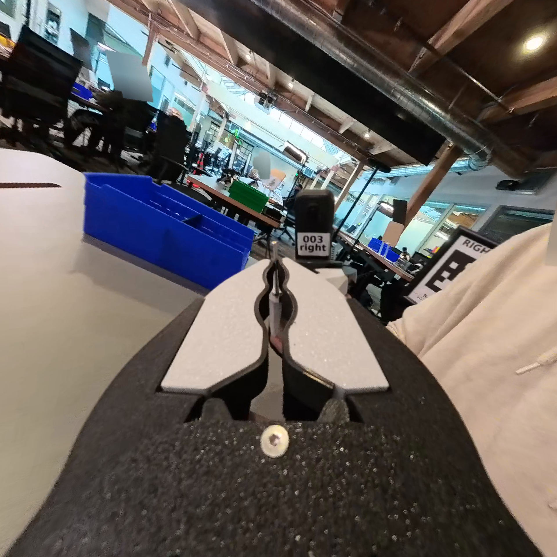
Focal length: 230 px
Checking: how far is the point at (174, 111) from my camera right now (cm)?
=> 443.6
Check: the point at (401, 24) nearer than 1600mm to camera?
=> No
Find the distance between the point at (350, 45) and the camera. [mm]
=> 2895
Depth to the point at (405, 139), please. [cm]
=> 392.7
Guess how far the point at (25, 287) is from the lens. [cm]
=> 26.6
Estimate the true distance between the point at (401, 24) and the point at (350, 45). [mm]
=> 565
